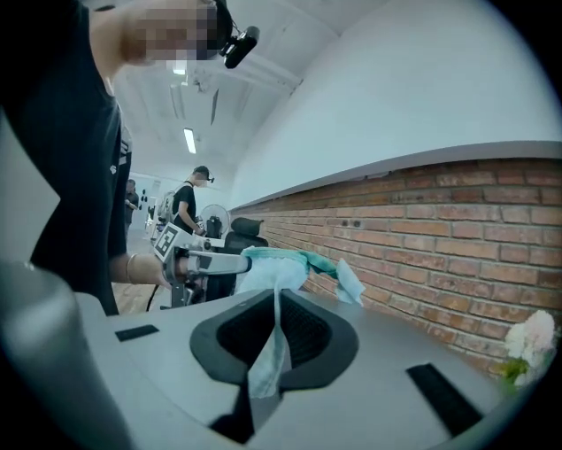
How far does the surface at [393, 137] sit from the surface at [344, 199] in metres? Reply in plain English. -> The real-world distance between the surface at [344, 199] and the surface at [393, 137] is approximately 0.389 meters.
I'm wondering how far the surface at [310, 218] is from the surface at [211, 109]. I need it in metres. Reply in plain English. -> The distance separating the surface at [211, 109] and the surface at [310, 218] is roughly 2.638 meters.
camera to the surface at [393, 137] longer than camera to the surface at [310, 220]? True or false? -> false
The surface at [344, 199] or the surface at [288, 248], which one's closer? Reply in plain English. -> Of the surface at [288, 248] and the surface at [344, 199], the shallower in depth is the surface at [344, 199].
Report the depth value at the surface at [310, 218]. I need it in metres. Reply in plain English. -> The distance between the lens and the surface at [310, 218] is 0.928 meters.
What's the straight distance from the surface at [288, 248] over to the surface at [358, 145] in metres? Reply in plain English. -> The straight-line distance between the surface at [288, 248] and the surface at [358, 145] is 0.862 meters.
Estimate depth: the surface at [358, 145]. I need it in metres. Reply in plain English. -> Looking through the camera, the surface at [358, 145] is about 0.491 meters away.
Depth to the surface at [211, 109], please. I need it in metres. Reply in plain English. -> The distance from the camera to the surface at [211, 109] is 1.798 meters.
